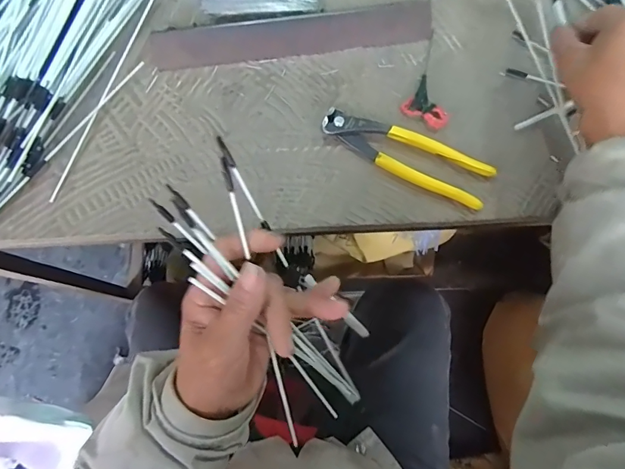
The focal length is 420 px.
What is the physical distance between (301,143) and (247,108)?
6.9cm

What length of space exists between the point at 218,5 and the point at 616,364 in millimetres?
479

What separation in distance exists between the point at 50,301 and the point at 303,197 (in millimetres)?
1134

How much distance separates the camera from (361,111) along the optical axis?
41.9 cm

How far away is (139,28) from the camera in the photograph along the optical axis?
43.5 cm

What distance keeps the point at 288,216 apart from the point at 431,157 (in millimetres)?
147

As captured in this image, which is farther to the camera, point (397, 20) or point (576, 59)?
point (397, 20)

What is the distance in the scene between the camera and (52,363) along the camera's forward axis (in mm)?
1178

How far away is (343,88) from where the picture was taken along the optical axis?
426 millimetres

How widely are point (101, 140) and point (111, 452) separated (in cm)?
28.2

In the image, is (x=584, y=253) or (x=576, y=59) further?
(x=576, y=59)

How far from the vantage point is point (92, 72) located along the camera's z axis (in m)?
0.424

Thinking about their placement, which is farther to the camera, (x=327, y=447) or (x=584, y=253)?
(x=327, y=447)

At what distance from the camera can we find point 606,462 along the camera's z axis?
0.230 meters

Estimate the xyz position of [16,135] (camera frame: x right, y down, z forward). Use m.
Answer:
(-0.269, -0.090, 0.381)

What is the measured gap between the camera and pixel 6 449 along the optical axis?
86.4cm

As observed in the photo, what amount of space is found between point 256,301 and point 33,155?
0.298 metres

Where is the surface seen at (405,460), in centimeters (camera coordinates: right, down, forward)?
(11.5, 28.0, 51.9)

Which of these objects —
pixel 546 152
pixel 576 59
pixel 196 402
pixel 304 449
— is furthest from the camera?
pixel 304 449

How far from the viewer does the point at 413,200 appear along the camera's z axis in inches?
15.34

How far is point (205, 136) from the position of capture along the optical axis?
0.413 metres

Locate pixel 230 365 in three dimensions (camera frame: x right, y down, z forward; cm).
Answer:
(-4.8, 7.7, 24.6)

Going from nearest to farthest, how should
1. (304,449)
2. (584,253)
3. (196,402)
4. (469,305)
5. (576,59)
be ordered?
(196,402) → (584,253) → (576,59) → (304,449) → (469,305)
